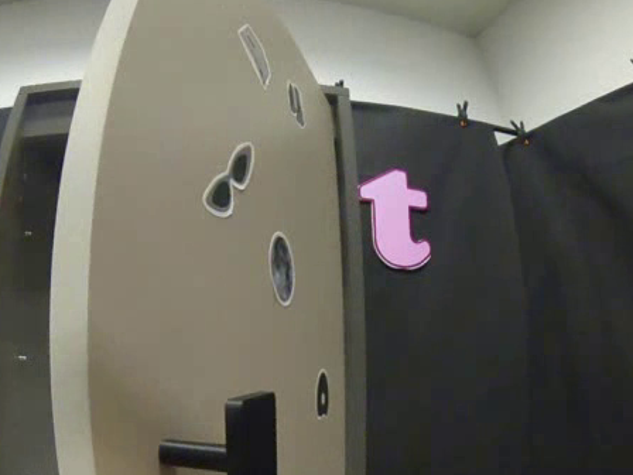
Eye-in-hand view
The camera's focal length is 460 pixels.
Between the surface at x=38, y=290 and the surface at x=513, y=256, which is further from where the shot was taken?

the surface at x=513, y=256

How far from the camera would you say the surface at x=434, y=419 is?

1.011 metres

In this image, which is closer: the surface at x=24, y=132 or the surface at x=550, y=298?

the surface at x=24, y=132

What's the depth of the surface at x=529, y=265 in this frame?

1.248 metres

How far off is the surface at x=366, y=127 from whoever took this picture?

1.268 metres

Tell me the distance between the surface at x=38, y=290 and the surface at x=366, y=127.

0.999 metres

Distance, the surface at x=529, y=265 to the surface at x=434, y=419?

0.583 metres

